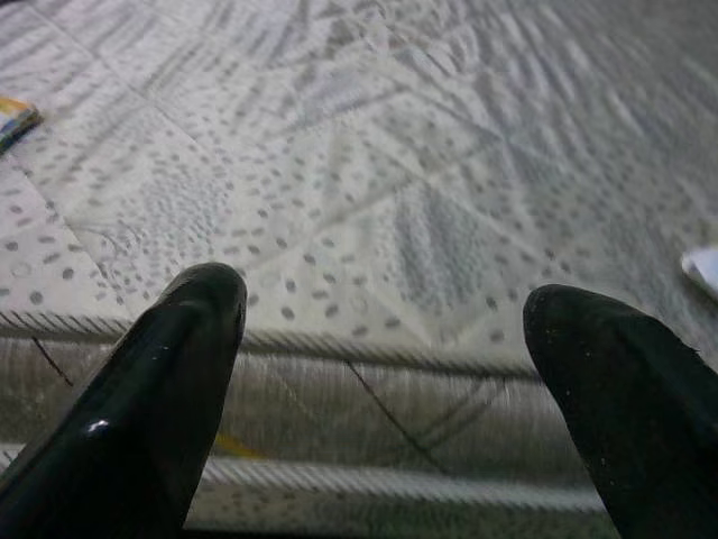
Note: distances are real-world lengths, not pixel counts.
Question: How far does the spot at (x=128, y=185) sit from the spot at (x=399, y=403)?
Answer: ~20.9 centimetres

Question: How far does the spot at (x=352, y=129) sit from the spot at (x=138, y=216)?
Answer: ~16.6 centimetres

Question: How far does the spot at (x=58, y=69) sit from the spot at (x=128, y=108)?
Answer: ~8.7 centimetres

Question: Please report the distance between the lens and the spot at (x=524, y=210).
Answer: Depth: 29.9 centimetres.

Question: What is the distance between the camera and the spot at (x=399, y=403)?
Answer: The depth is 21.3 centimetres.

